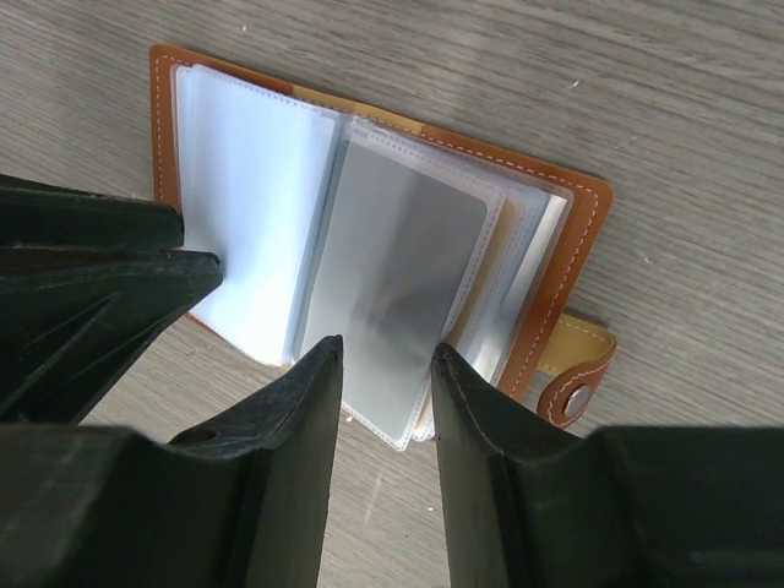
the card holder @ (540, 321) offset left or right of the fingertips: 4.8cm to the right
fingers to the card holder @ (540, 321) forward along the gripper's axis: 0.7cm
